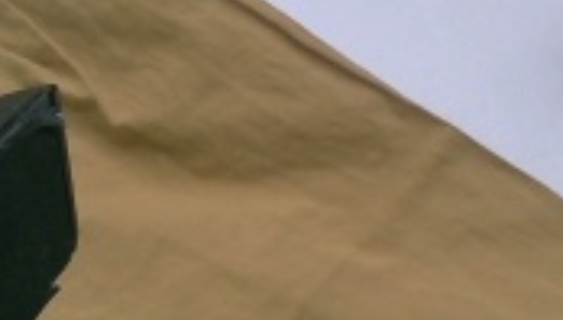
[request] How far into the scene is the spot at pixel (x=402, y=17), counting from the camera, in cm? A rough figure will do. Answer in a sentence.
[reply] The distance between the lens and the spot at pixel (x=402, y=17) is 37 cm.
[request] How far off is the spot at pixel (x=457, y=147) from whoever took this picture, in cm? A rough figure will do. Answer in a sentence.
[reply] In camera coordinates, the spot at pixel (x=457, y=147) has a depth of 26 cm.
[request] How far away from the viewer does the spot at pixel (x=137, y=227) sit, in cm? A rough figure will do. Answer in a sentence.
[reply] From the viewpoint of this photo, the spot at pixel (x=137, y=227) is 24 cm away.
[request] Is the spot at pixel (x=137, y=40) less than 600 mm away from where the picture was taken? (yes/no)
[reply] Yes.
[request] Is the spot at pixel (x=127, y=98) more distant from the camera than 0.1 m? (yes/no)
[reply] Yes.
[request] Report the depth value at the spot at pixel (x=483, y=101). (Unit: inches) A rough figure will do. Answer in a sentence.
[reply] The spot at pixel (x=483, y=101) has a depth from the camera of 13 in.
